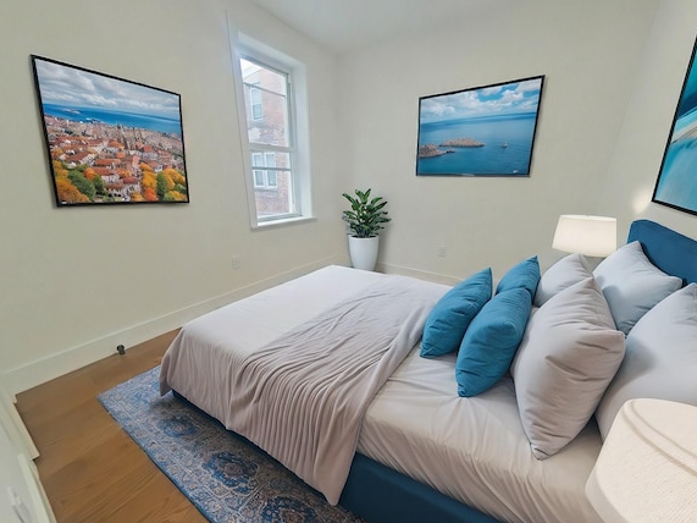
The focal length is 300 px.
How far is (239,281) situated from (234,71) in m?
1.85

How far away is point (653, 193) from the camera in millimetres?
1603

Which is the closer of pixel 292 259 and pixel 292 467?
pixel 292 467

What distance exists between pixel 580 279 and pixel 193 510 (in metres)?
1.80

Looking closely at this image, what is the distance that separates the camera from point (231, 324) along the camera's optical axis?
1509 millimetres

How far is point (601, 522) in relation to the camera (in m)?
0.70

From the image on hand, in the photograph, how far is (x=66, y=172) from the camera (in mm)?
1780

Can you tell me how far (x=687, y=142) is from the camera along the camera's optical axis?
130 cm

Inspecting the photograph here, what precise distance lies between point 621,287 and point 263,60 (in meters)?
3.39

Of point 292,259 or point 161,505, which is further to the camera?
point 292,259

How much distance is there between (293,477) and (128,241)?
6.24ft

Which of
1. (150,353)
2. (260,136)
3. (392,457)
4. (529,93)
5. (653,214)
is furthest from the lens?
(260,136)

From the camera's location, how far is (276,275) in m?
3.35

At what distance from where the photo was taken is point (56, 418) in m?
1.55

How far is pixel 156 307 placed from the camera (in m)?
2.34

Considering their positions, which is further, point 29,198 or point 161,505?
point 29,198

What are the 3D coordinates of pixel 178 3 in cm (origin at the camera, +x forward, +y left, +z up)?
(217, 120, 182)

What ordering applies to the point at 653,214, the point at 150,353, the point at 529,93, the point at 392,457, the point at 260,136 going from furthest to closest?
the point at 260,136 > the point at 529,93 > the point at 150,353 > the point at 653,214 > the point at 392,457

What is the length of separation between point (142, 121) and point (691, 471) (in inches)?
109

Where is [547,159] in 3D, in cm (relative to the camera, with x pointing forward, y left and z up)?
(273, -181, 92)

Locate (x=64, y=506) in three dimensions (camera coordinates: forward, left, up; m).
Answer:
(1.14, 1.11, -0.96)

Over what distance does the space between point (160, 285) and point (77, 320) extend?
0.53 metres

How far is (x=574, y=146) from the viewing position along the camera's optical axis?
8.58 feet
